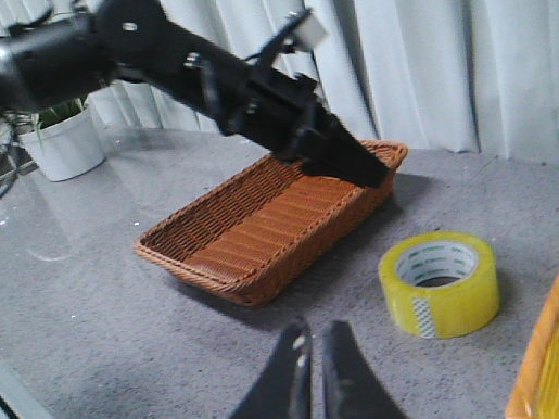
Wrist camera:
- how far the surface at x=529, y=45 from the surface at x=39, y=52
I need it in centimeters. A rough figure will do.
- 52 cm.
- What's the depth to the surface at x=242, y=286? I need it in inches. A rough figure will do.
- 22 in.
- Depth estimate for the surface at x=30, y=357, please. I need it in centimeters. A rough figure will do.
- 67 cm.
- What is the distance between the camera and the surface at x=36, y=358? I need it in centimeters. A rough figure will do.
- 67 cm.
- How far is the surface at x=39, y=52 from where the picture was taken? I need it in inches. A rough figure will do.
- 15 in.
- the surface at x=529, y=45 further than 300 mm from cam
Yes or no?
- Yes.
